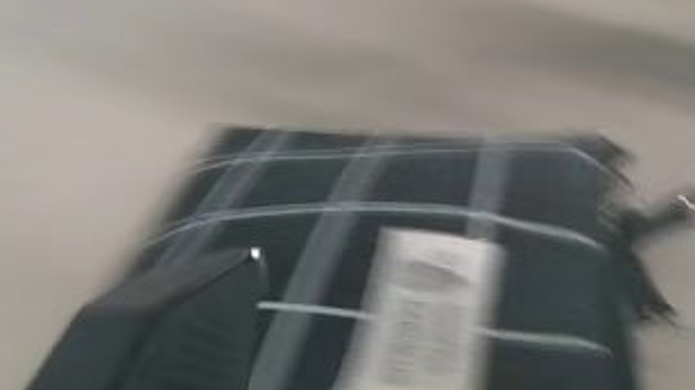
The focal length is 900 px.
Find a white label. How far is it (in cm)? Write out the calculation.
Pixel: (419, 345)
Endpoints: (367, 311), (486, 328)
Size in pixels = sqrt((486 - 367)^2 + (328 - 311)^2) = 120 px
Physical size ≈ 2.7 cm
Depth = focal length * physical size / size in pixels = 900 * 2.7 / 120 = 20.2 cm
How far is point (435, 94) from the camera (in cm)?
33.9
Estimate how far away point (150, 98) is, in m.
0.321
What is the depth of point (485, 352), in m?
0.194
